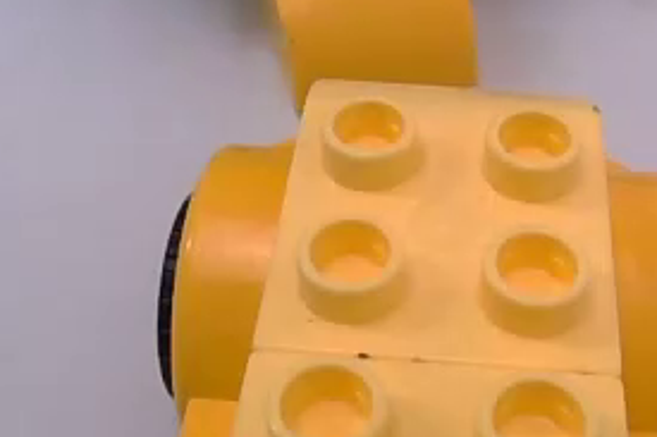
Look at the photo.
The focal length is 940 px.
the pale yellow block at pixel (445, 211) est. width = 30 mm.
